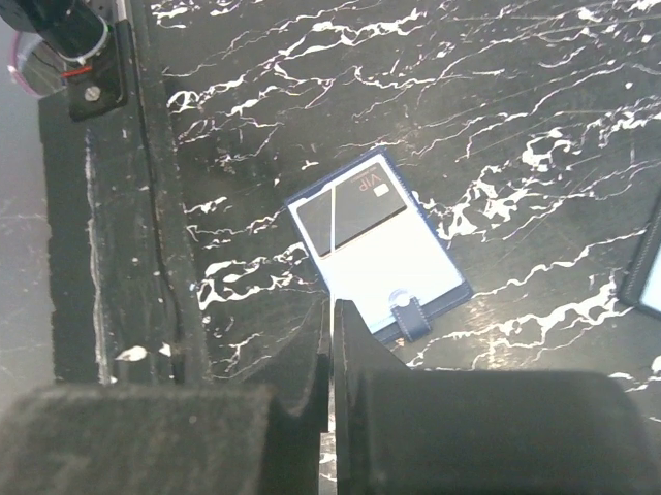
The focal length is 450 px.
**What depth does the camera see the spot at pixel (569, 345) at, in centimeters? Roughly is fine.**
32

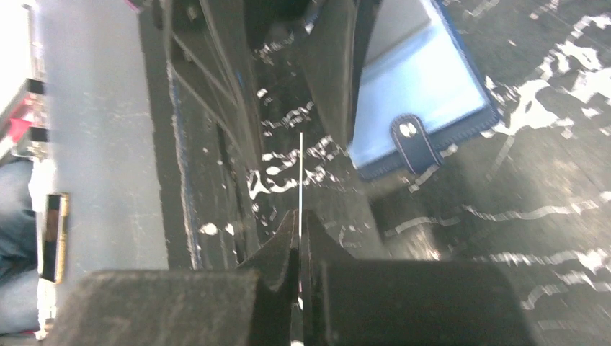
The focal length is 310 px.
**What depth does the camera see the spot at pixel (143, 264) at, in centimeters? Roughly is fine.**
42

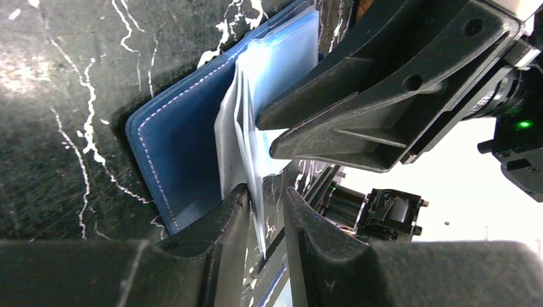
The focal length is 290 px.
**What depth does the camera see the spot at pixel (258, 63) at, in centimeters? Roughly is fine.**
15

